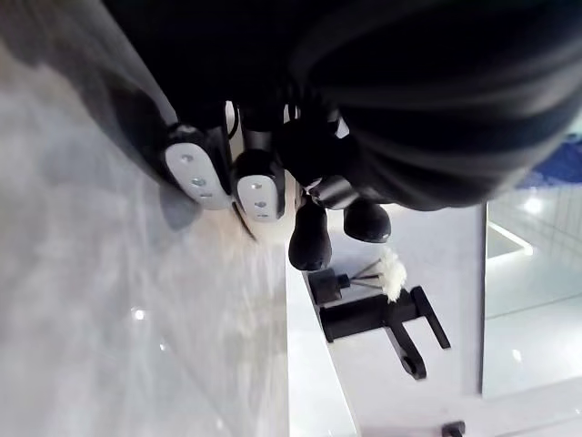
[INFO] depth at the surface at (215, 262): 0.127m
[INFO] the surface at (185, 361) vs the surface at (15, 332) farther: The surface at (185, 361)
[INFO] Euclidean distance the surface at (112, 392) to the surface at (92, 328): 0.017m
[INFO] distance camera to the surface at (133, 86): 0.086m
[INFO] camera depth of the surface at (221, 188): 0.100m
